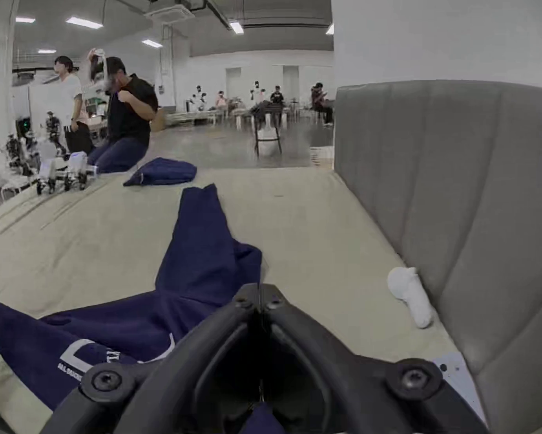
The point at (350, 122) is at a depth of 74.3 centimeters.
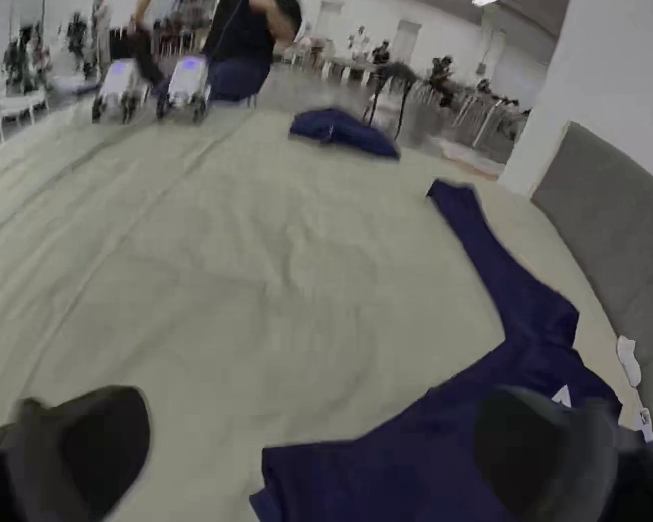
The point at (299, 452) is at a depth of 21.7 centimeters.
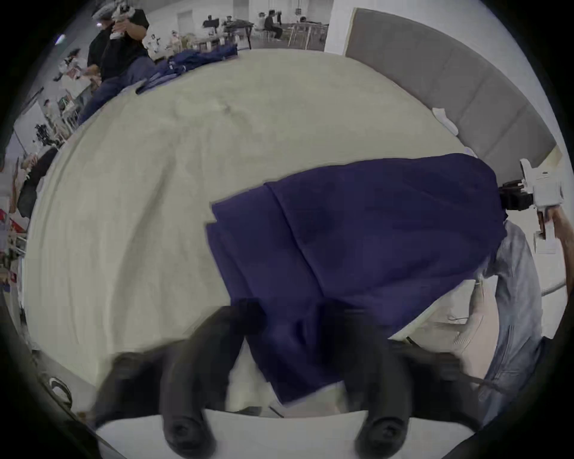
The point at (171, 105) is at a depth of 24.4 centimeters.
